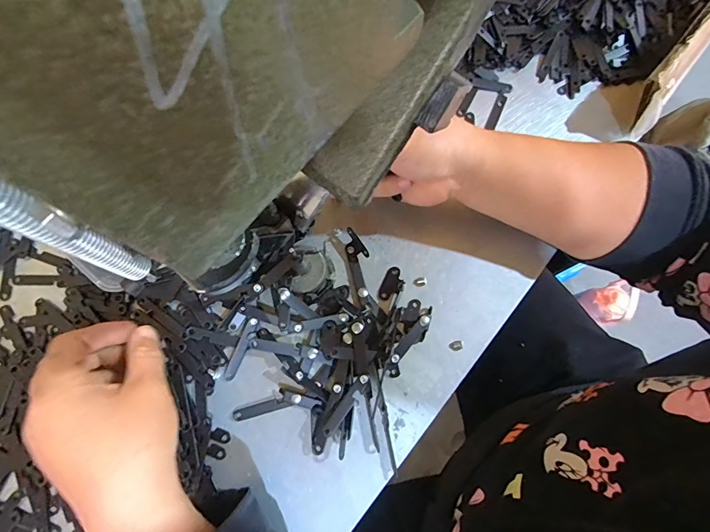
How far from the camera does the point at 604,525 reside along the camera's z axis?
0.24 meters

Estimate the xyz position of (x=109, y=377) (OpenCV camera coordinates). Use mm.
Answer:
(-164, 74, 271)

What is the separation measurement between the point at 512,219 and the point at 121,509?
0.31 meters

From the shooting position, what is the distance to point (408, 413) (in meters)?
0.31

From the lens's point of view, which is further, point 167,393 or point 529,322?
point 529,322

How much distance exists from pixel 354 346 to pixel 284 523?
5.35 inches

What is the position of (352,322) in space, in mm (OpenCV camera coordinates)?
(-2, 43, 302)

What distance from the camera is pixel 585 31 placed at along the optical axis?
383 millimetres

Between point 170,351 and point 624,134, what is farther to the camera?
point 624,134

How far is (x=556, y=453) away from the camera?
0.30m

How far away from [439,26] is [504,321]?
0.815 feet

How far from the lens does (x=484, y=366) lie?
1.678 feet

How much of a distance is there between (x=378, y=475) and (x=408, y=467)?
38.0cm

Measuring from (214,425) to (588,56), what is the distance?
18.16 inches

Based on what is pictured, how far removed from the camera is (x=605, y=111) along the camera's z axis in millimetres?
381

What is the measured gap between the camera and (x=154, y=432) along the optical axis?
23.0 cm

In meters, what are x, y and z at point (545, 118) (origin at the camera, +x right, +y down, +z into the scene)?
(0.176, -0.136, 0.372)

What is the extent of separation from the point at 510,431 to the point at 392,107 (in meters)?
0.39

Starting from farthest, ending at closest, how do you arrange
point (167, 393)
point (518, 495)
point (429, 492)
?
point (429, 492) → point (518, 495) → point (167, 393)

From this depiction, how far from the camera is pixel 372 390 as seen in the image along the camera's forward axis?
1.023ft

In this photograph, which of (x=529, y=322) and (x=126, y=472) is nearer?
(x=126, y=472)

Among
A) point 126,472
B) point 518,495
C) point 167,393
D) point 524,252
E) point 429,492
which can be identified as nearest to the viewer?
point 126,472

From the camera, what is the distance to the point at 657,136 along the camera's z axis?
3.754 ft
